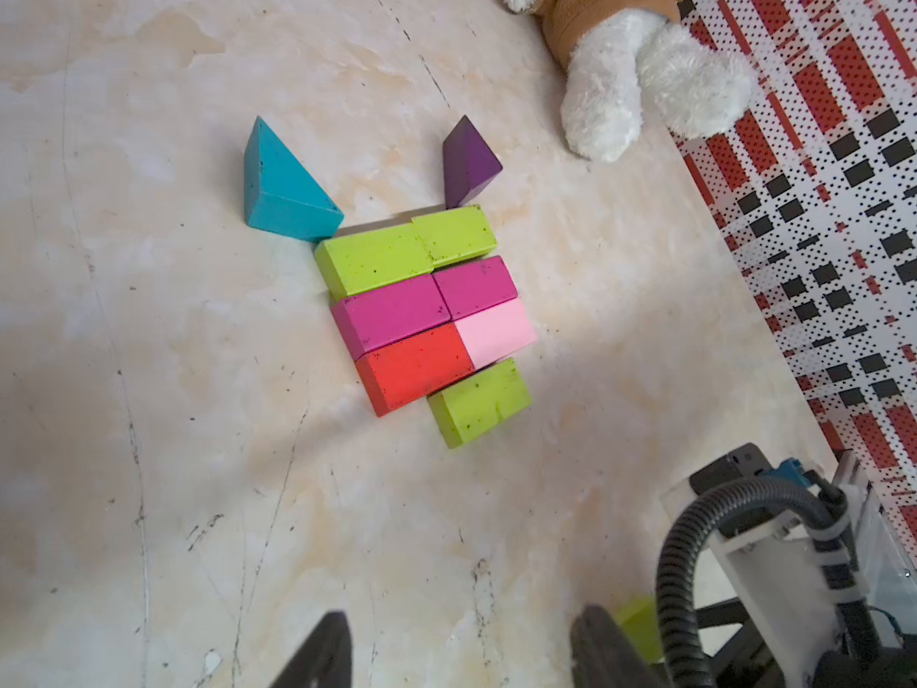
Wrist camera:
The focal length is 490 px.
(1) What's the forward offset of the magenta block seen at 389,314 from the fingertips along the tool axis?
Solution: 178 mm ahead.
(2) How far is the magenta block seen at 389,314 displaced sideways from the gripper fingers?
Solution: 38 mm to the left.
